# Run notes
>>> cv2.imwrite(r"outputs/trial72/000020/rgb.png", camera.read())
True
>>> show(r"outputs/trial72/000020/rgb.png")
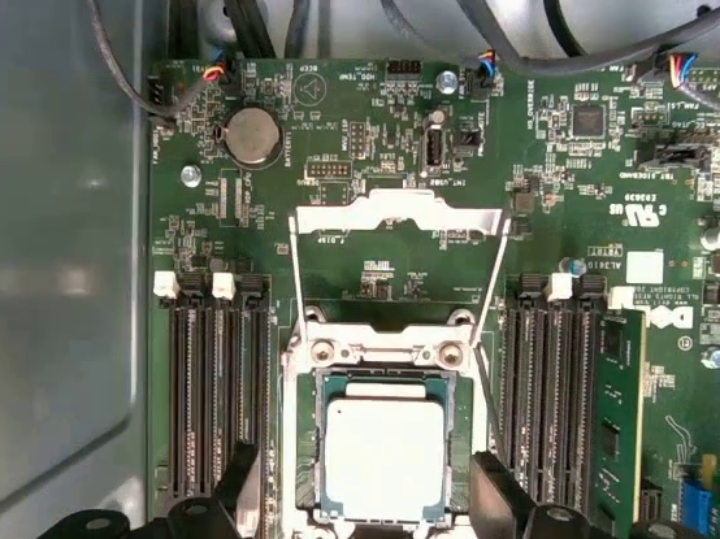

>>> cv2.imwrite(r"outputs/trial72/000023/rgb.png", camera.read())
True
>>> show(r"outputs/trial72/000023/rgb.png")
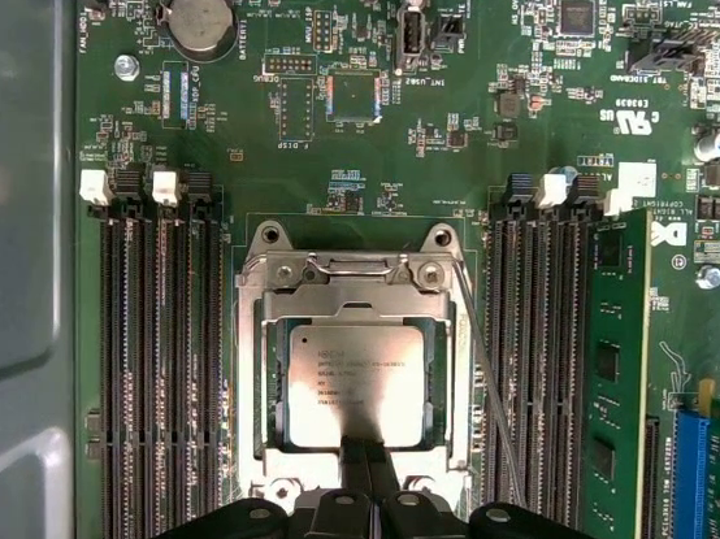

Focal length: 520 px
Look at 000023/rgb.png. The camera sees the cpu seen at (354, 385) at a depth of 162 mm.
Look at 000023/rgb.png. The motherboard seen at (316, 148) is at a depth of 170 mm.
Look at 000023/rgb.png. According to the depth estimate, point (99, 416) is 161 mm from the camera.
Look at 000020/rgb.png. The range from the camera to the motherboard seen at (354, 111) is 194 mm.
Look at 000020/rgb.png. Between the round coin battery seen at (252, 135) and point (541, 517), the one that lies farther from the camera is the round coin battery seen at (252, 135).
